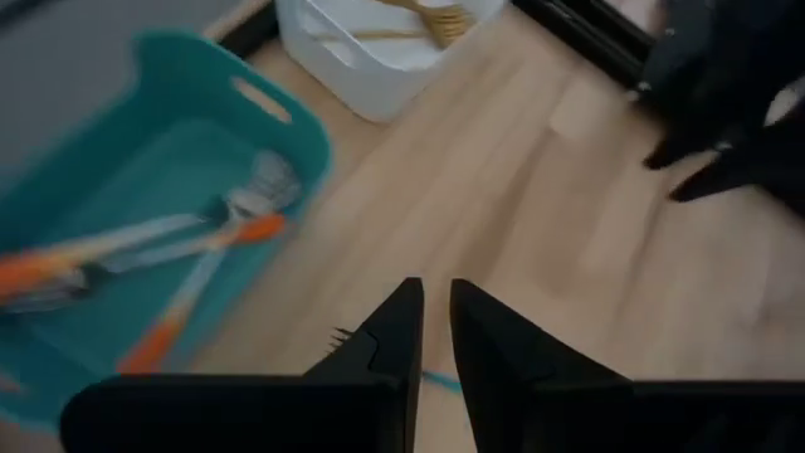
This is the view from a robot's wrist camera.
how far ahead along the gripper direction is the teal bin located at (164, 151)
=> 195 mm.
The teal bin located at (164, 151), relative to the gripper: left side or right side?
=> Left.
